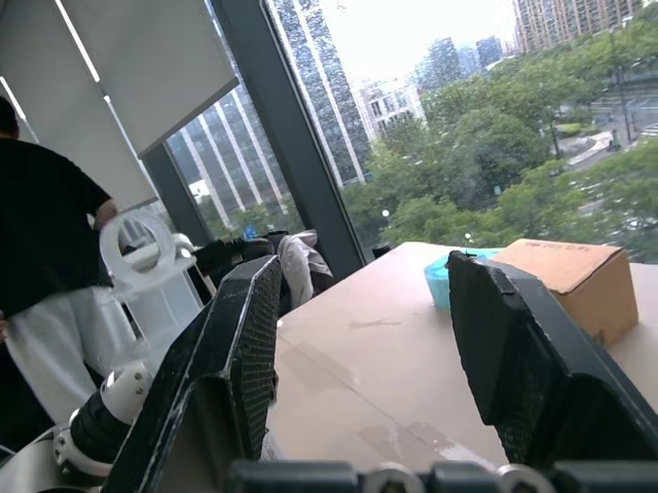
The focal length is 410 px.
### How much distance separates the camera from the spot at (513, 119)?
The camera is 112.8 cm from the spot at (513, 119).

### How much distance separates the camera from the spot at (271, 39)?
The camera is 124.9 cm from the spot at (271, 39).

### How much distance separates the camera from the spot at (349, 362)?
The camera is 56.8 cm from the spot at (349, 362).

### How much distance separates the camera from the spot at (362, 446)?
The camera is 41.7 cm from the spot at (362, 446).

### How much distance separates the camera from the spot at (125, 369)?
The camera is 30.0 cm from the spot at (125, 369).

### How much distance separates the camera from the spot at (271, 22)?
The camera is 135.3 cm from the spot at (271, 22).

